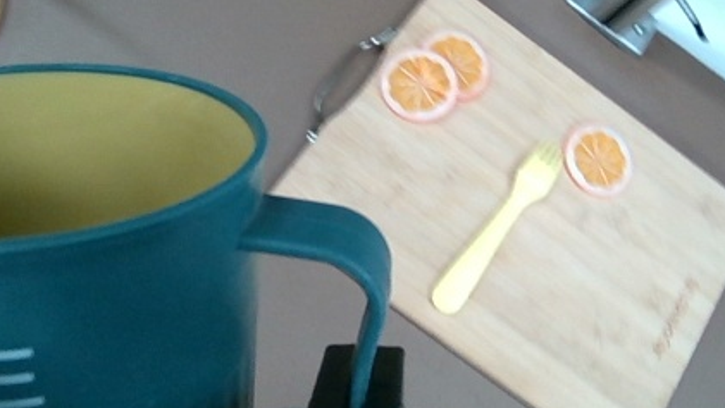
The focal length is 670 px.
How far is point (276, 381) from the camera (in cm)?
45.5
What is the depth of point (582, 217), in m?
0.517
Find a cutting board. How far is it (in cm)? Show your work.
Position in the image: (589, 310)
Opposite edges: (356, 94), (695, 348)
Apparent size = sqrt((695 - 356)**2 + (348 - 94)**2) = 424 px
Real size ~ 32.5 cm
Depth = focal length * real size / apparent size = 670 * 32.5 / 424 = 51.4 cm
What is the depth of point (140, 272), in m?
0.097
